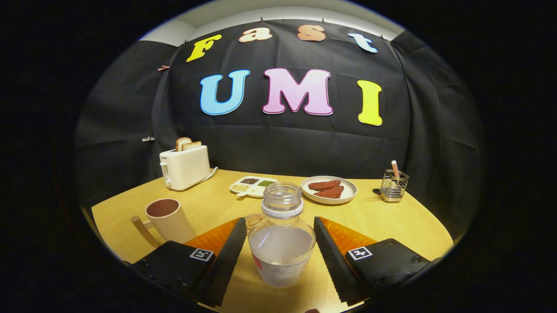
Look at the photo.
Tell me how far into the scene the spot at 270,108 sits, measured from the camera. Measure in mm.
About 636 millimetres.
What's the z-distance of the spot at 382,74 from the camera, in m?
About 0.518 metres.
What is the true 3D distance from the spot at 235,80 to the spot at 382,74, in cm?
About 86.1 centimetres.
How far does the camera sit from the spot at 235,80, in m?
About 0.616 metres.
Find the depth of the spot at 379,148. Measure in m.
About 0.625 metres.
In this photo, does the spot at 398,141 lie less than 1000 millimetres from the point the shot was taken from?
Yes.
